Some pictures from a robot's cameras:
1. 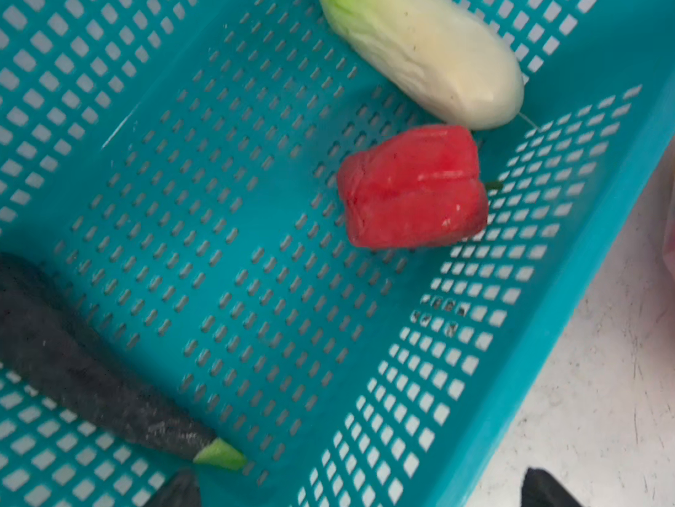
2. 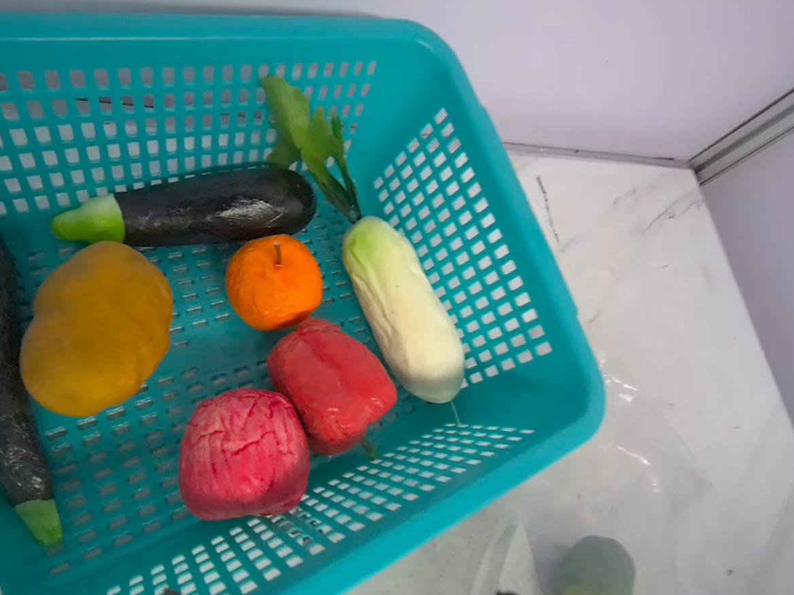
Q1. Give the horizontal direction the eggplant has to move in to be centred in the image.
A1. Right

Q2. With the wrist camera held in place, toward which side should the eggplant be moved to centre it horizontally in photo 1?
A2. Right

